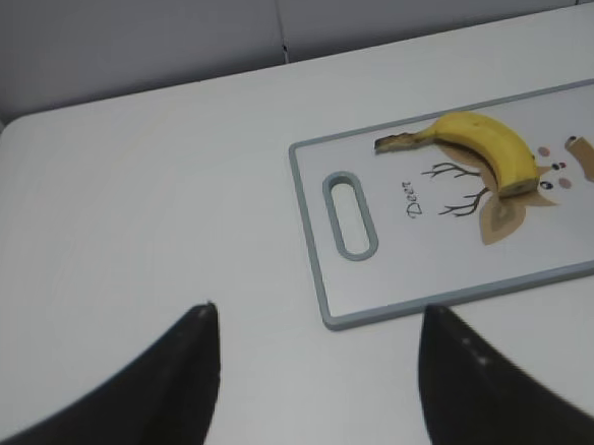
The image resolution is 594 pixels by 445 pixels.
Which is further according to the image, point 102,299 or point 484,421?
point 102,299

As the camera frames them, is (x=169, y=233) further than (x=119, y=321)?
Yes

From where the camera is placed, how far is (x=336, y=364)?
1.361ft

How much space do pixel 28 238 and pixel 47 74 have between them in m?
0.235

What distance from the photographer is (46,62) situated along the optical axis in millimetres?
640

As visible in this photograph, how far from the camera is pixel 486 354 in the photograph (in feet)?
0.310

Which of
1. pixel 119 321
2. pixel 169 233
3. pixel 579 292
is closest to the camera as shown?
pixel 579 292

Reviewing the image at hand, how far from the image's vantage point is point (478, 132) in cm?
49.8

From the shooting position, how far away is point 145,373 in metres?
0.086

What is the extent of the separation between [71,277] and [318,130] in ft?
1.005

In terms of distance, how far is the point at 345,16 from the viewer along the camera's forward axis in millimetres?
644

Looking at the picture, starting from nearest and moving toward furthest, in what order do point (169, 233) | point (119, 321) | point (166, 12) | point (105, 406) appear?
point (105, 406) < point (119, 321) < point (169, 233) < point (166, 12)

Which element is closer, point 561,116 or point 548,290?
point 548,290

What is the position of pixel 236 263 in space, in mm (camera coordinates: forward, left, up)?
(488, 59, -40)

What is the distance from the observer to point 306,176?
53.2 cm

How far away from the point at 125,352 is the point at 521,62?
1.779 ft

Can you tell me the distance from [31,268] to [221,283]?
20.6cm

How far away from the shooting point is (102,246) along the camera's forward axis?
52.6 centimetres

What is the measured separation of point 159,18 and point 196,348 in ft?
1.980

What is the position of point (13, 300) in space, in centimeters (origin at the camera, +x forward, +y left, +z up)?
(50.3, 27.7, -7.6)

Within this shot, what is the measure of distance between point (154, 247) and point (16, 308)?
0.139 metres

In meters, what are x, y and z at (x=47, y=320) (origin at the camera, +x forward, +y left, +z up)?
(0.483, 0.235, -0.092)

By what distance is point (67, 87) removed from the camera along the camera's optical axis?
2.206ft
